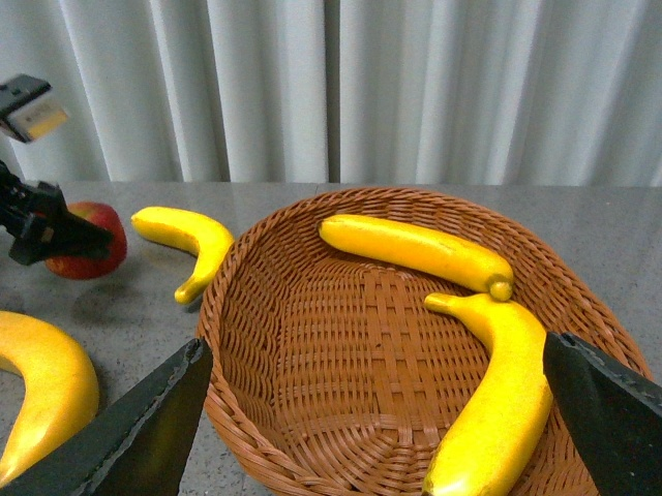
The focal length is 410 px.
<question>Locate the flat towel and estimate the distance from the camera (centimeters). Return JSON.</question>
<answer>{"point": null, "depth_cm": null}</answer>
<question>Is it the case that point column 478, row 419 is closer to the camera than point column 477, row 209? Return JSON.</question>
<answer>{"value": true}</answer>
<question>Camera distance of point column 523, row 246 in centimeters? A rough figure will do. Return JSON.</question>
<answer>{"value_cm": 35}</answer>
